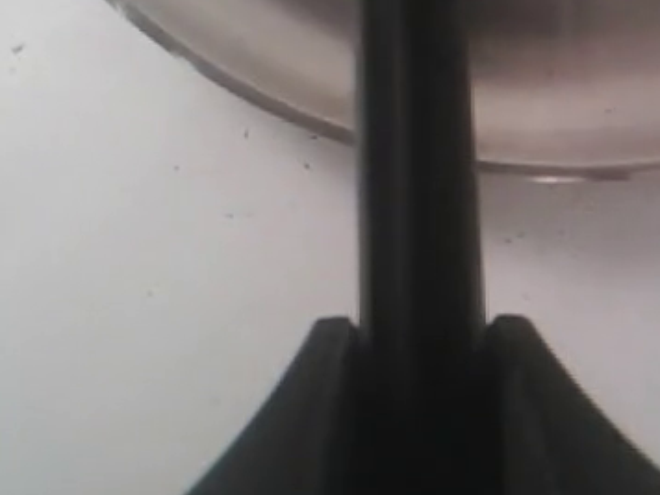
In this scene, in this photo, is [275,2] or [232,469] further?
[275,2]

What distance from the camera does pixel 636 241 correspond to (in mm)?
186

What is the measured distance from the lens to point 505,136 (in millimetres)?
179

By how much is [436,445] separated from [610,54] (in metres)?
0.10

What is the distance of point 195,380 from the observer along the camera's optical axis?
20.8cm

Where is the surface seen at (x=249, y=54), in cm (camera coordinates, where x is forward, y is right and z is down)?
(18.6, -1.6, -3.9)

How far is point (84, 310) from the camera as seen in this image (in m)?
0.21

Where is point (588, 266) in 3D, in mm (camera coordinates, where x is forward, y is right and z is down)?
(188, 54, 4)

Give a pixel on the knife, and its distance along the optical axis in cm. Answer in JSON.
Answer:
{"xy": [416, 39], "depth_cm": 10.9}

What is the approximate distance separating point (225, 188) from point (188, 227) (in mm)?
12

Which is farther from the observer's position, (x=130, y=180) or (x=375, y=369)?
(x=130, y=180)

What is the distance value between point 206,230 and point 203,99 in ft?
0.09

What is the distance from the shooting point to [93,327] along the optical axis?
209mm

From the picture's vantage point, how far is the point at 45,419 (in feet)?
0.71

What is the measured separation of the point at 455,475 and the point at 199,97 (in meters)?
0.12

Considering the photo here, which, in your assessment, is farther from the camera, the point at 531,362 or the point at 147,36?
the point at 147,36

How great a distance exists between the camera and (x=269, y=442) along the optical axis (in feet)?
0.32

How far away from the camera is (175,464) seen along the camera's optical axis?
8.37 inches
